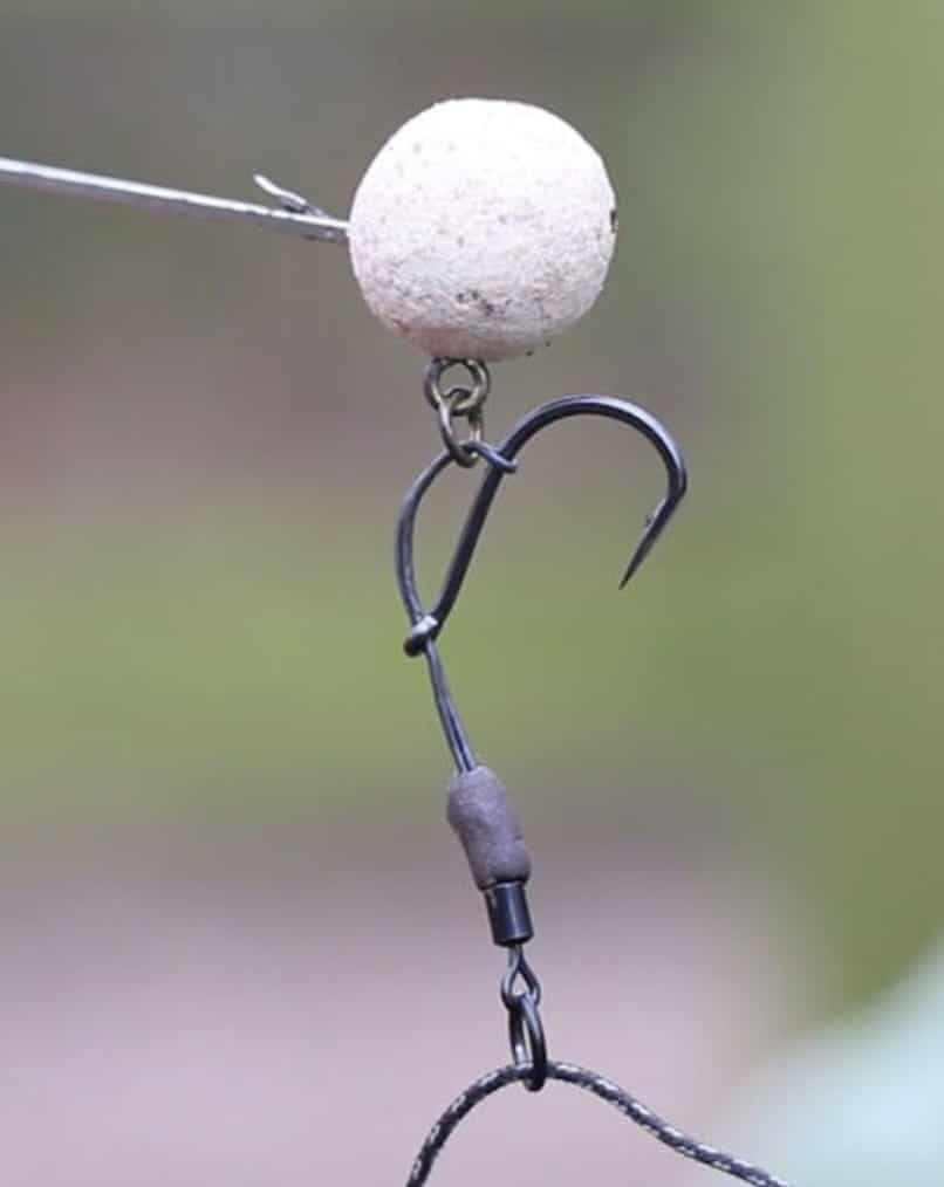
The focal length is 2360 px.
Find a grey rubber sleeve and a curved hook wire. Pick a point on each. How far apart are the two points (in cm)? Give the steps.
Grey rubber sleeve: at (488, 828), depth ≈ 13.5 cm
Curved hook wire: at (478, 520), depth ≈ 13.6 cm
Offset across the image ≈ 1.8 cm
Depth offset = 13.6 - 13.5 = 0.1 cm
Straight-line distance = √(offset across the image² + depth offset²) = √(1.8² + 0.1²) = 1.8 cm
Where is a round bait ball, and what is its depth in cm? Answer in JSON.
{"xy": [484, 230], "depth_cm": 13.0}
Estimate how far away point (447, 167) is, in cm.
13.0
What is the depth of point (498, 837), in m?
0.135
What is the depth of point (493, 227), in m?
0.130
